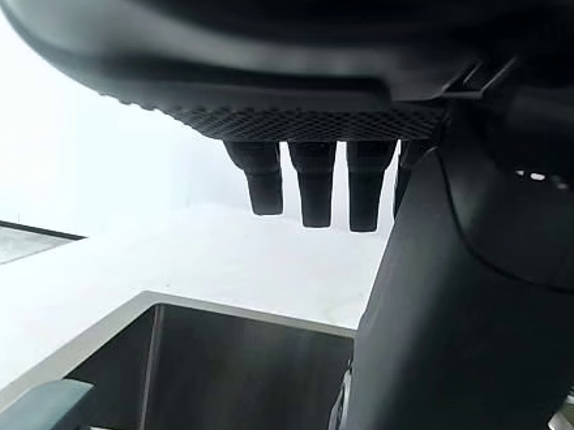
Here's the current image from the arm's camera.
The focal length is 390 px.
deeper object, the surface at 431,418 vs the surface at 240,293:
surface at 240,293
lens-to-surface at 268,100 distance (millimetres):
64
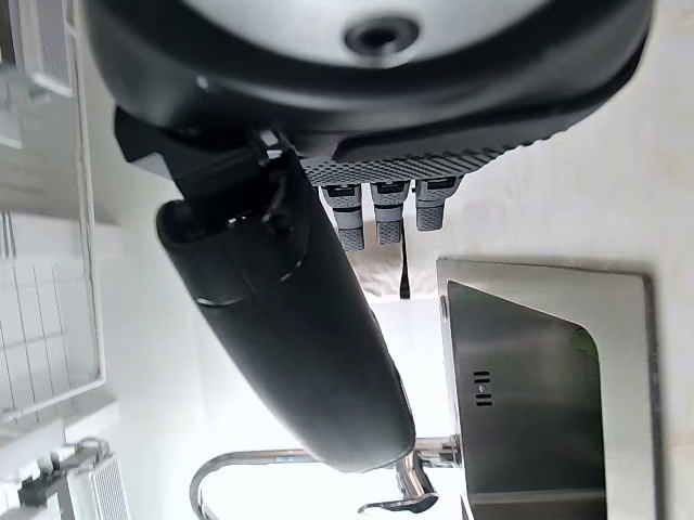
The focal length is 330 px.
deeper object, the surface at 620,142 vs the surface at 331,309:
surface at 620,142
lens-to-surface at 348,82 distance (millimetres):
46
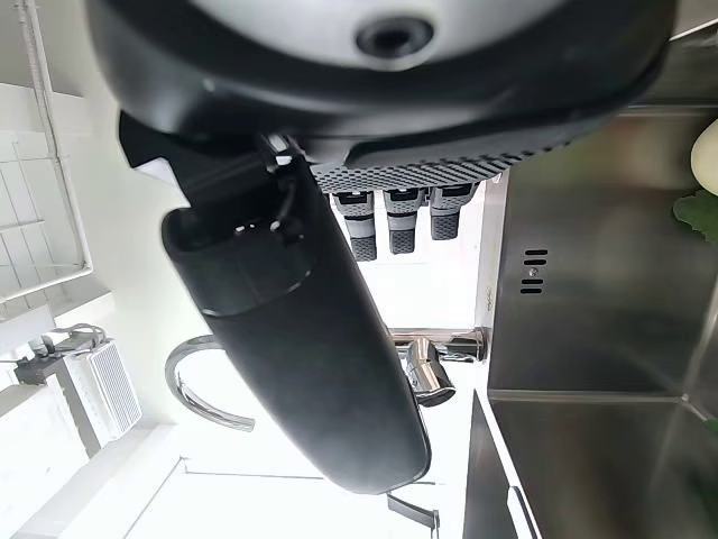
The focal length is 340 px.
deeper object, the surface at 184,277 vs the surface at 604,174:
surface at 604,174
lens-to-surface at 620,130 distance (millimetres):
261
